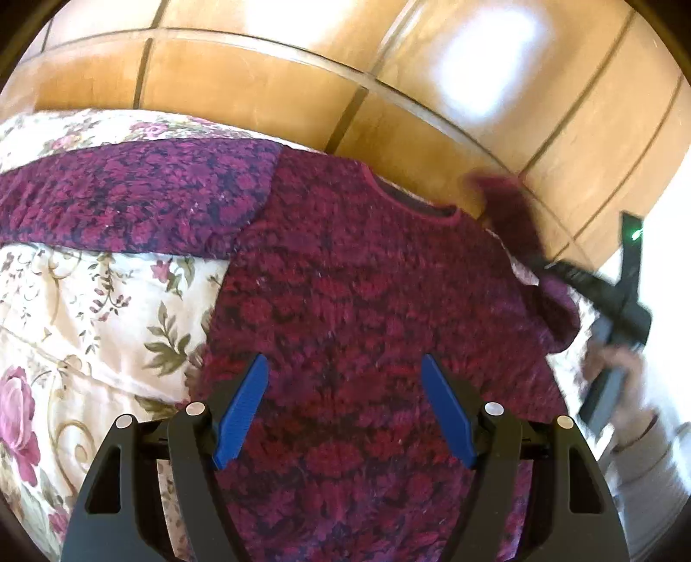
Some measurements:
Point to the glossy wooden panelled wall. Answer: (302, 86)
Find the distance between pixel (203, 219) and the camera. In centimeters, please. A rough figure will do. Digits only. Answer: 17
